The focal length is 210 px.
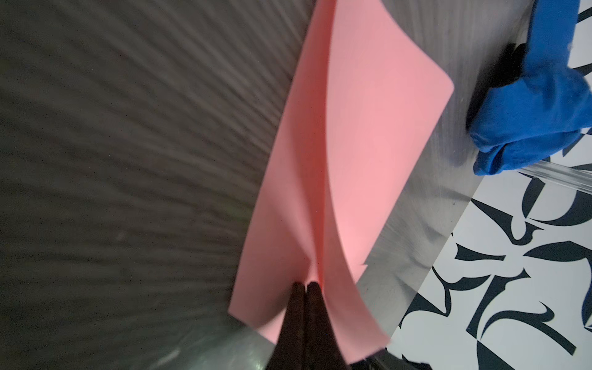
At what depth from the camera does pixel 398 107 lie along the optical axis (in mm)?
91

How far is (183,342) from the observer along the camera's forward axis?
6.3cm

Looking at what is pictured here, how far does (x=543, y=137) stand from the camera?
229 mm

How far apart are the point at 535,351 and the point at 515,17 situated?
0.71 meters

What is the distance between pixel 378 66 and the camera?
71mm

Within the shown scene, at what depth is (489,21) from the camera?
131 millimetres

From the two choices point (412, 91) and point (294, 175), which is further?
point (412, 91)

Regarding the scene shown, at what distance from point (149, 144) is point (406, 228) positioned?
0.700 ft

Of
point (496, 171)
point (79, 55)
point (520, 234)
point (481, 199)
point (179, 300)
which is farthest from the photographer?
point (481, 199)

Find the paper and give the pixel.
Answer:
(352, 128)

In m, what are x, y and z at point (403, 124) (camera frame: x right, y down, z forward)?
(0.049, -0.024, 0.101)

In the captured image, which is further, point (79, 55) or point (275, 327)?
point (275, 327)

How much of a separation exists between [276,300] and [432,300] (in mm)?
719

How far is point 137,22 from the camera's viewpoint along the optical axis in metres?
0.03

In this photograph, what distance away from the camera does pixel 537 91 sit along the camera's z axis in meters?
0.15

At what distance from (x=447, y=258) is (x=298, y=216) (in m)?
0.74

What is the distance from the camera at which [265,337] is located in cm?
9.6

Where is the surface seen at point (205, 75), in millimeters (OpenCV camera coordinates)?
(-19, -18, 40)
